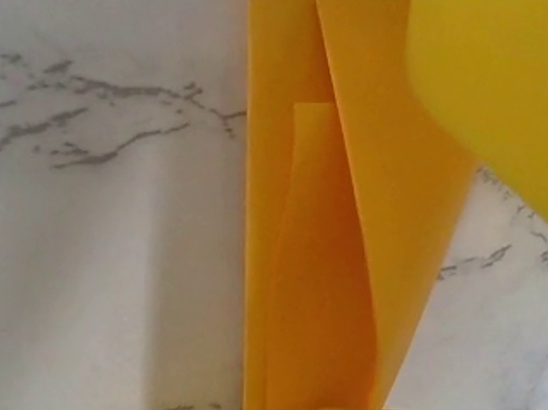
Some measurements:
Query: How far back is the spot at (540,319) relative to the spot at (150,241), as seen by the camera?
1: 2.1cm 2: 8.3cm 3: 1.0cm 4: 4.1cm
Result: 4
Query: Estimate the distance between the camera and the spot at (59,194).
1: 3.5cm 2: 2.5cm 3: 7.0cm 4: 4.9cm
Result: 3
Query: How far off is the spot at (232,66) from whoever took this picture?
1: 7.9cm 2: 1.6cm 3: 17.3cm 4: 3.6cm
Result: 1
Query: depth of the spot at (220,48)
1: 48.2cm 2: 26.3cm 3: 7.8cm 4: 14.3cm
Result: 3
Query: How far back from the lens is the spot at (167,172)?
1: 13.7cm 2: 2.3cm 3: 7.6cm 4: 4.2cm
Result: 3
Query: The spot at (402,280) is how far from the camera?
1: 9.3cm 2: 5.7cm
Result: 1
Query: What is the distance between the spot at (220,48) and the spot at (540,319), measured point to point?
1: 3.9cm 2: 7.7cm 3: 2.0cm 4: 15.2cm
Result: 2
